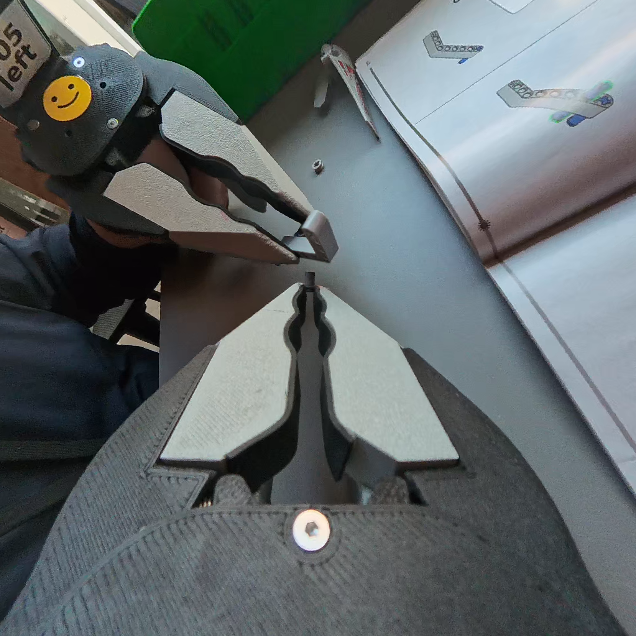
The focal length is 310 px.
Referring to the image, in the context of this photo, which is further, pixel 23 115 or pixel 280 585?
pixel 23 115

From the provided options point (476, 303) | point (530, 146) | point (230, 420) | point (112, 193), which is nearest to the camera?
point (230, 420)

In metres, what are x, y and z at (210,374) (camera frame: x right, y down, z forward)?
(-0.030, 0.016, 0.084)

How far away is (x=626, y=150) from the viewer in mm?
101

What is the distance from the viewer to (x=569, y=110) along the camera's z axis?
105mm

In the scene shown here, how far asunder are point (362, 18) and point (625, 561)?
33.7 centimetres

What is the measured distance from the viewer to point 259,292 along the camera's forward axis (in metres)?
0.210

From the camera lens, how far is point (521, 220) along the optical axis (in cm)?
11.5

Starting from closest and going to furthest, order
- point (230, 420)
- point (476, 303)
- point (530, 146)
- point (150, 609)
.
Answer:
point (150, 609) < point (230, 420) < point (530, 146) < point (476, 303)

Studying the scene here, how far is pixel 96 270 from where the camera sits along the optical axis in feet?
1.029

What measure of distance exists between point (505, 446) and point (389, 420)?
0.025 meters

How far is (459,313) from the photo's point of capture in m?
0.132

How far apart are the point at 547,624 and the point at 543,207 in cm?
11.8

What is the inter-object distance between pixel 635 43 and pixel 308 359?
0.168m

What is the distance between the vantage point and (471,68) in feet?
0.515

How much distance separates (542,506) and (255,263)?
0.655ft

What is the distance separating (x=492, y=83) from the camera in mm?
139

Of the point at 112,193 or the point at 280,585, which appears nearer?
the point at 280,585

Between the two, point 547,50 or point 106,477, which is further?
point 547,50

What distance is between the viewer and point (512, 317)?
0.398 ft

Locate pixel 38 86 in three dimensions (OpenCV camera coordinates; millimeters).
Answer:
(-143, -118, 154)

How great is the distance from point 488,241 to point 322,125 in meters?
0.166

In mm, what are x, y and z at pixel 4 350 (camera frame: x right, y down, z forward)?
(-275, 28, 263)
